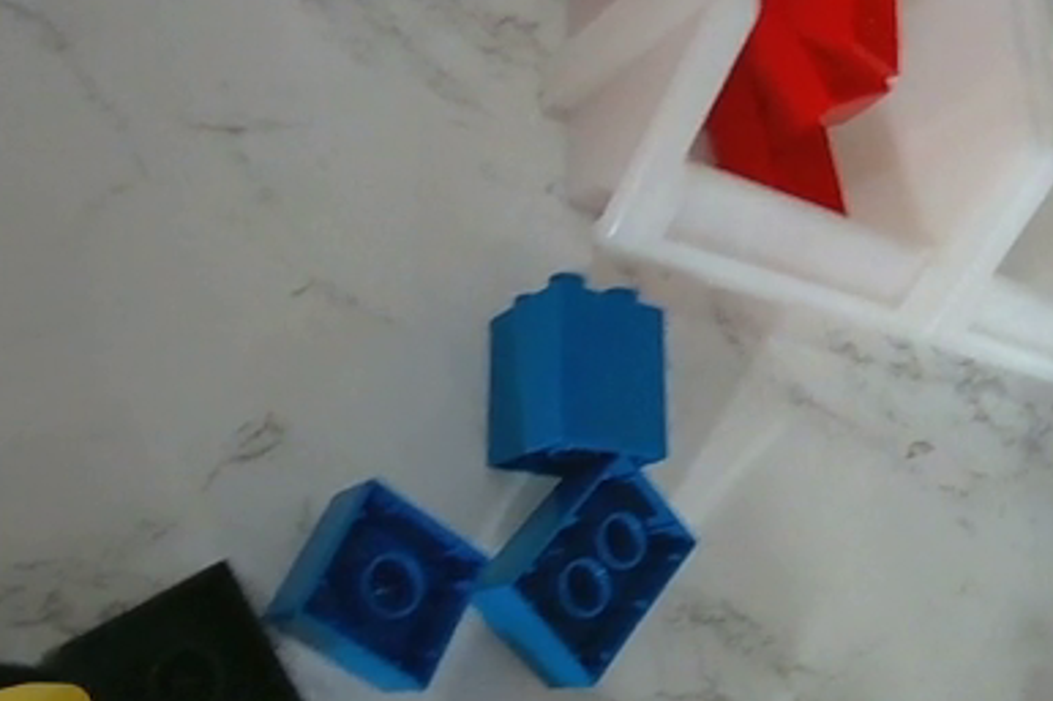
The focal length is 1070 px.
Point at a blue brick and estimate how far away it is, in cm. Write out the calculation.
Position in the image: (377, 585)
Edges: (339, 661), (427, 513)
Apparent size = sqrt((427 - 339)**2 + (661 - 513)**2) = 172 px
Physical size ~ 3.4 cm
Depth = focal length * physical size / apparent size = 1070 * 3.4 / 172 = 21.2 cm
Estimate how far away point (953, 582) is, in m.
0.360
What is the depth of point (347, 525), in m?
0.211
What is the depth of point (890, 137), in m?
0.336
